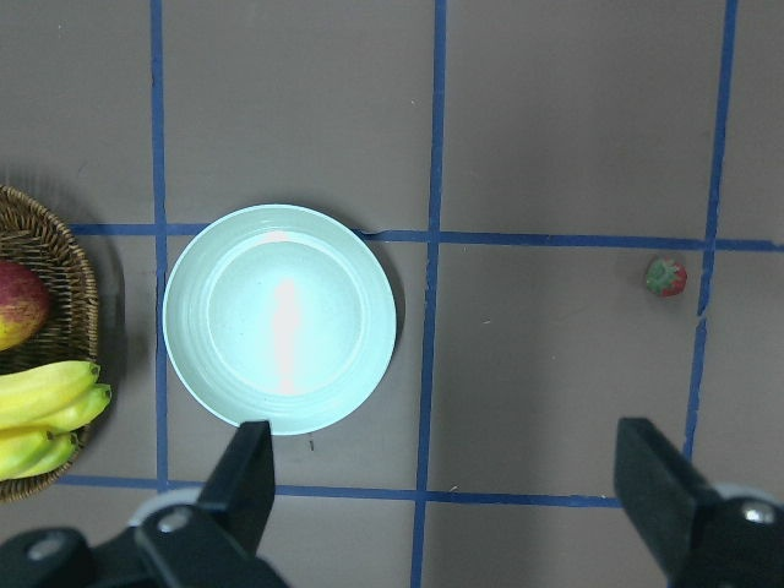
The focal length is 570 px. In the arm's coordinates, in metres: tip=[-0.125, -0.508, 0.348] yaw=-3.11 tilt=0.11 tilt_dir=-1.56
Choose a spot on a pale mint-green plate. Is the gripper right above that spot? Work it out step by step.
Pale mint-green plate: pixel (278, 305)
Going straight down, the gripper lands at: (423, 299)
Error right in the image: about -0.127 m
Error up in the image: about -0.003 m
Image right, in the arm's axes = (cos(yaw), sin(yaw)) = (cos(-3.11), sin(-3.11)) = (-1.000, -0.032)
Image up, in the arm's axes = (-sin(yaw), cos(yaw)) = (0.032, -1.000)
Move = error right * image right + error up * image up = -0.127 * (-1.000, -0.032) + (-0.003) * (0.032, -1.000) = (0.127, 0.007) m
Target = tip + move = (-0.125, -0.508) + (0.127, 0.007) = (0.002, -0.501) m
Length of the move = sqrt(0.127^2 + 0.007^2) = 0.127 m
Lined up (within 0.02 m)? 0.127 >= 0.02, so no
